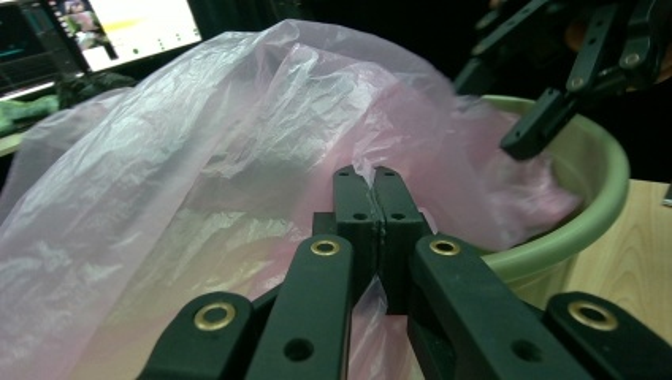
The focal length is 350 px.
Which one's nearer, the bag @ (x=238, y=159) or the lit monitor @ (x=143, y=27)? Answer in a sentence.
The bag is closest.
Which one's nearer, the surface at (x=324, y=130) or the surface at (x=157, y=19)? Answer in a sentence.
The surface at (x=324, y=130) is closest.
Which one's nearer, the surface at (x=458, y=255) or the surface at (x=187, y=195)? Answer in a sentence.
The surface at (x=458, y=255) is closest.
Along the viewing direction, how far away is the surface at (x=145, y=274)? Tell me briefly.
Approximately 14 cm.
What is the depth value of the surface at (x=547, y=246)? Tell me briefly.
14 cm from the camera.
How far are the surface at (x=145, y=274) and the lit monitor @ (x=143, y=27) from each other? Tell me briefly.
Estimated: 199 cm.
